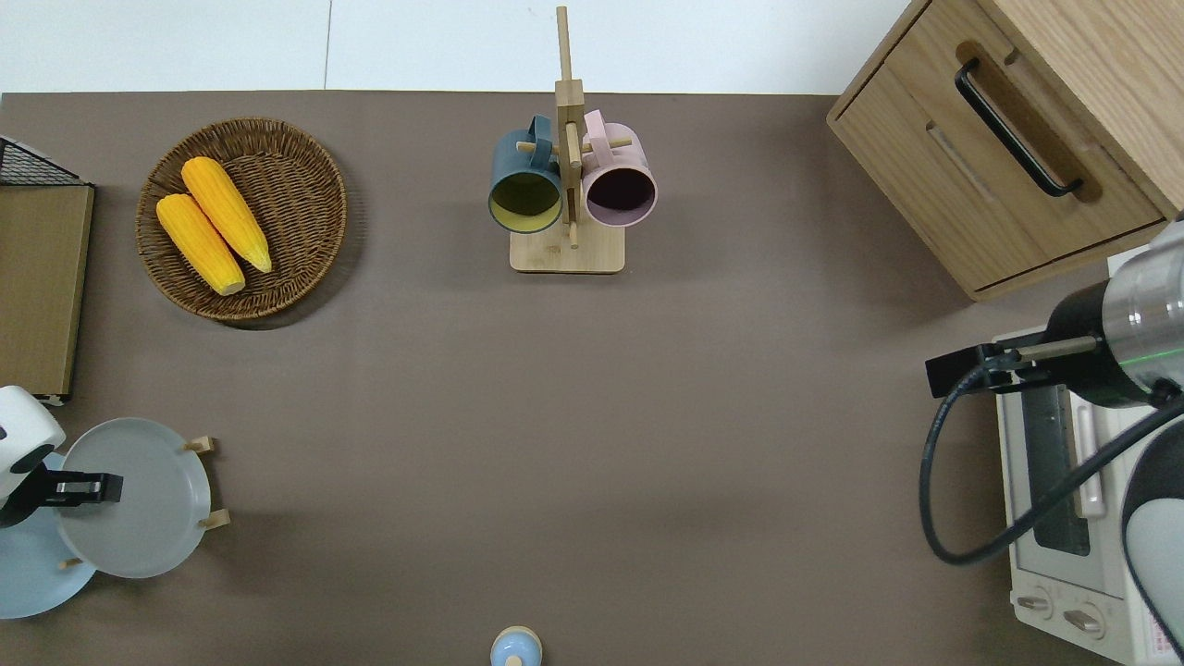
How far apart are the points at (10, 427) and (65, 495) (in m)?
0.11
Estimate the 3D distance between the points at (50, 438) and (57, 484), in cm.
10.0
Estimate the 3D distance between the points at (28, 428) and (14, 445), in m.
0.01
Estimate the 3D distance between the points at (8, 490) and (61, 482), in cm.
8.4
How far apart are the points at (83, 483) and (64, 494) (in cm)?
1.7
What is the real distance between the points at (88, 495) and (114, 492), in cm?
4.8
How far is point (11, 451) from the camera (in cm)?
52.3
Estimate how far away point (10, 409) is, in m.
0.54
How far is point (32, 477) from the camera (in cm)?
57.6
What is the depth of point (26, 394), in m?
0.55
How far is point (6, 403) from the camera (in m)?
0.54
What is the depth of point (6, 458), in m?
0.52
